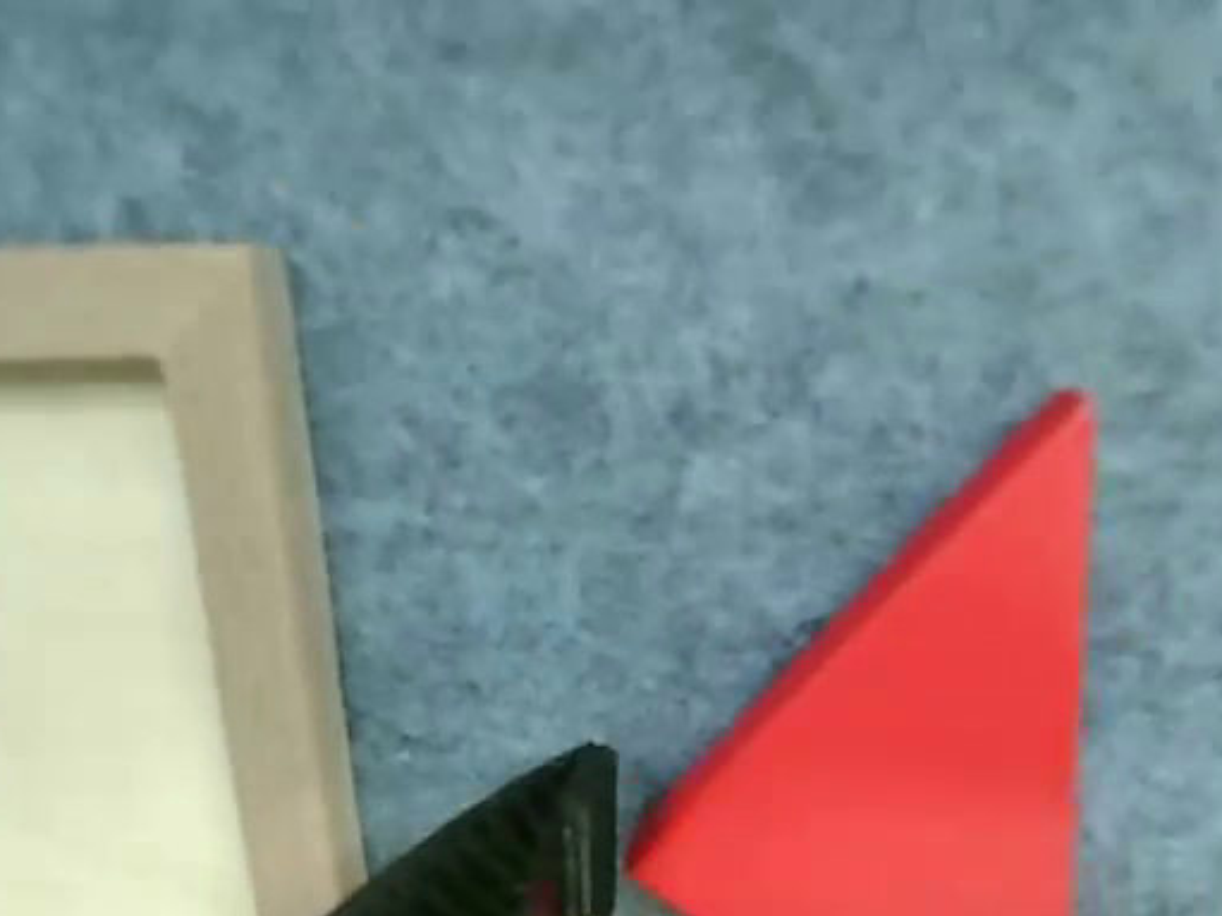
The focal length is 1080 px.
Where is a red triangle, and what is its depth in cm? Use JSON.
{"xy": [921, 790], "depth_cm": 11.5}
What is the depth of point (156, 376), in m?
0.11
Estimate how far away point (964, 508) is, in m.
0.11
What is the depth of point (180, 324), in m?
0.10
